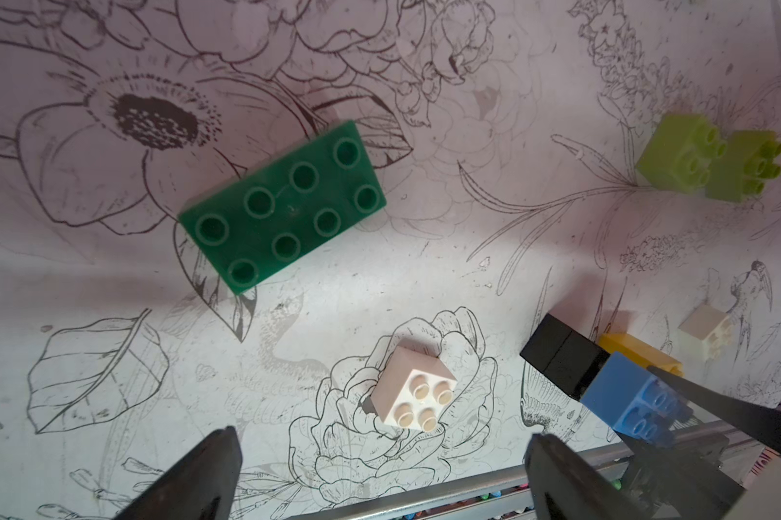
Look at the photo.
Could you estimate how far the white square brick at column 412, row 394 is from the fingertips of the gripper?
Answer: 6.5 cm.
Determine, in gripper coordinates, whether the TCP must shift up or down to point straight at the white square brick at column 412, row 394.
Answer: Down.
